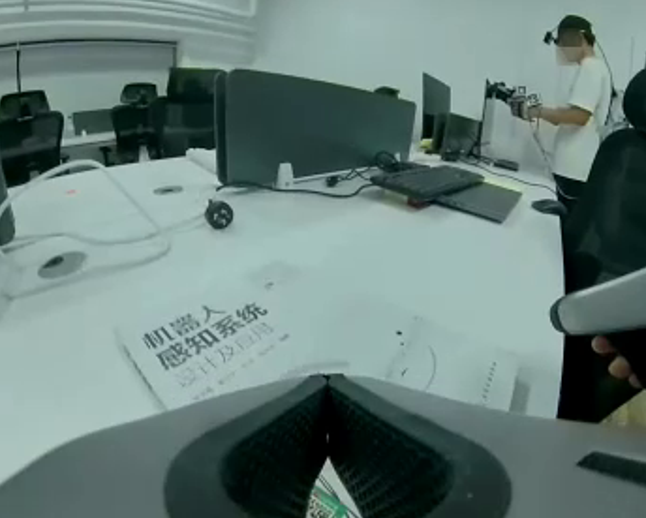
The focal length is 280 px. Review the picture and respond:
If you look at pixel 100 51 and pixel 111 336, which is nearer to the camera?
pixel 111 336

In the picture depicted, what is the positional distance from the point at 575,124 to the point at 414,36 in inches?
66.18

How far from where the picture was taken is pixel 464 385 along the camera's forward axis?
0.586 feet

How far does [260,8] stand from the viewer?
2.958 m

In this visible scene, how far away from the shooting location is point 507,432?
0.059 meters

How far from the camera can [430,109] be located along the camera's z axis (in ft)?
4.654

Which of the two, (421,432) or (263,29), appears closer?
(421,432)

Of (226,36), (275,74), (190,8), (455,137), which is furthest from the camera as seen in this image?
(226,36)

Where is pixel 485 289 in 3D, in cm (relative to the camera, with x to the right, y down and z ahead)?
(19.4, 3.9, 31.4)

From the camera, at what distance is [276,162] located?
24.06 inches

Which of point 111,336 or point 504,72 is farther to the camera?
point 504,72

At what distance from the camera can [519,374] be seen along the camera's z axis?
7.92 inches

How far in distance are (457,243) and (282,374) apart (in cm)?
36.2

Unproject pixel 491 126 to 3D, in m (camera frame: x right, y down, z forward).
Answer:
(1.105, -0.855, 1.588)

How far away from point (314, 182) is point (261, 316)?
0.530m

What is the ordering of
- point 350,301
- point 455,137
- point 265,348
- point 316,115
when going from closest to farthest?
point 265,348, point 350,301, point 316,115, point 455,137

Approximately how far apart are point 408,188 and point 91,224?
0.597 m

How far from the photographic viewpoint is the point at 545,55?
1467 mm

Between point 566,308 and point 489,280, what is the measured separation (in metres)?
0.211

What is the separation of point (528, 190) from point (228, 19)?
11.649ft

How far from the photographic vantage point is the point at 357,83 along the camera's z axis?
8.309ft

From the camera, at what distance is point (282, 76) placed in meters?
0.522

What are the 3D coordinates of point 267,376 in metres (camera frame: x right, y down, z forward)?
(-0.037, 0.079, 0.183)
